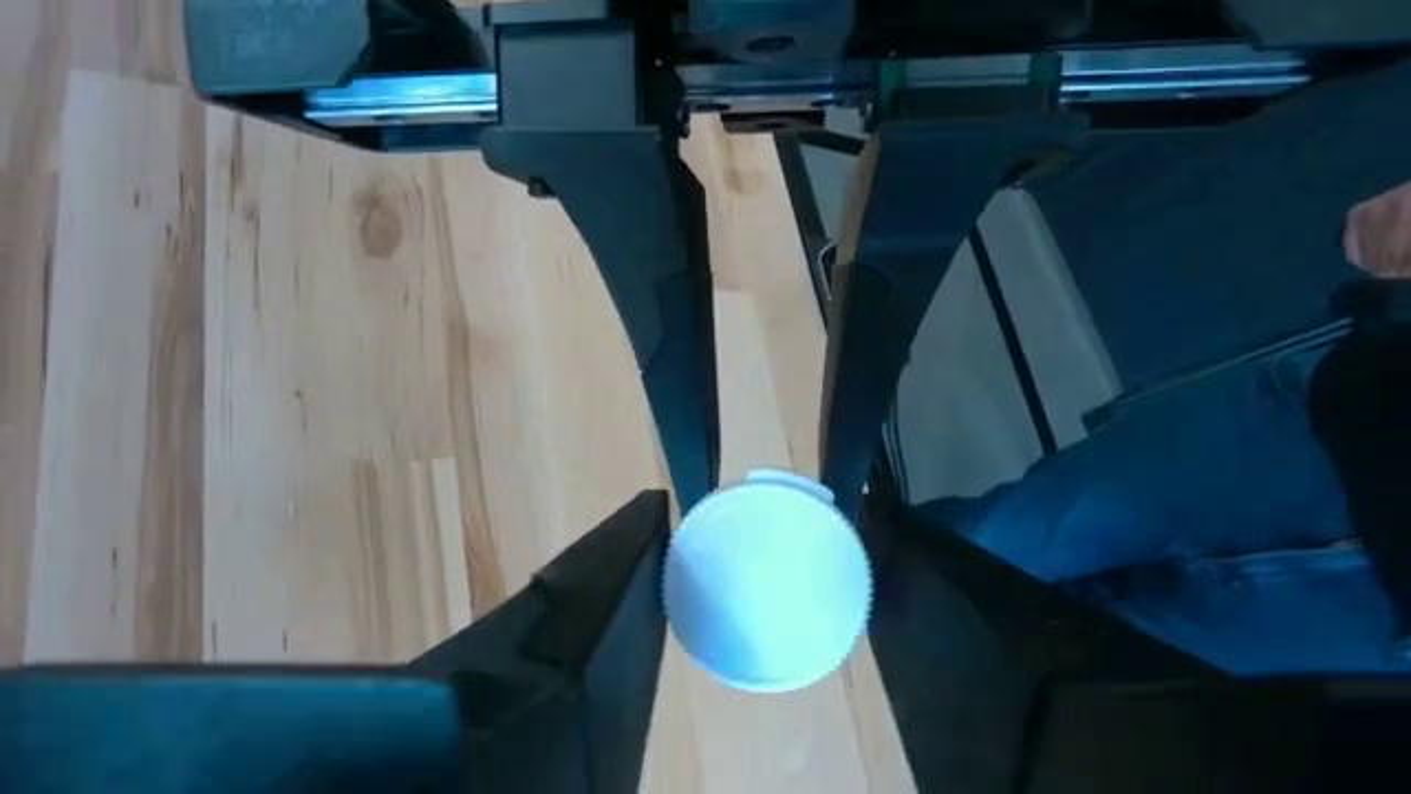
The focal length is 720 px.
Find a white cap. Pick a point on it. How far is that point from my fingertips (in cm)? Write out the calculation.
Where the fingertips would meet: at (776, 528), depth ≈ 11.0 cm
White cap: at (766, 585), depth ≈ 8.8 cm
Ahead = object depth − fingertip depth = 8.8 − 11.0 = -2.2 cm
Right of the fingertips ≈ -0.3 cm
Down from the fingertips ≈ 0.3 cm
Distance = √(ahead² + right² + down²) = √((-2.2)² + (-0.3)² + 0.3²) = 2.2 cm
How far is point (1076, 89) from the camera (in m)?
0.12
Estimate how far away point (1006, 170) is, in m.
0.13
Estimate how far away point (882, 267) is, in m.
0.13
